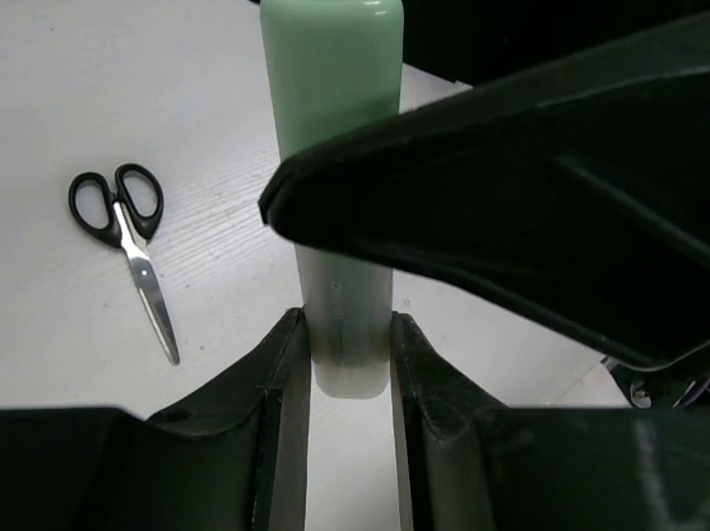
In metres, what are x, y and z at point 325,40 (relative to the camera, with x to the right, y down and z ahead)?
(-0.005, -0.035, 0.078)

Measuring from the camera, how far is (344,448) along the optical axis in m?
0.39

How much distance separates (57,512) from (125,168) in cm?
39.9

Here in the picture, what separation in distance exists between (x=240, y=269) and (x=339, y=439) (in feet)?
0.51

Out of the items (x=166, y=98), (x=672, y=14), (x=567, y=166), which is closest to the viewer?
(x=567, y=166)

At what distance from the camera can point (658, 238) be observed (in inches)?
2.71

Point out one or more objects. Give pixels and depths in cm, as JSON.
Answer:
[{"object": "black-handled scissors", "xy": [128, 241], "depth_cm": 37.9}]

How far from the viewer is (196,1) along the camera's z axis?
46.0 centimetres

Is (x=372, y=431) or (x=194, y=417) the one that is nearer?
(x=194, y=417)

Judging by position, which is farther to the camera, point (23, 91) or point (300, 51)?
point (23, 91)

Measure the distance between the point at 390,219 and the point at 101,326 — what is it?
0.35m

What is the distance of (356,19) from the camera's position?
3.00 inches

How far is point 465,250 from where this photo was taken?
69mm

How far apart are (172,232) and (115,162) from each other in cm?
7.1

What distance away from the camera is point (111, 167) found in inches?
15.43

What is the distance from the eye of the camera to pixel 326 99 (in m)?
0.08

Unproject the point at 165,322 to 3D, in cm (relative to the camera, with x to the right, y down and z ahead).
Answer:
(-13.9, 4.2, 37.2)

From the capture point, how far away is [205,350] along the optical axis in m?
0.38
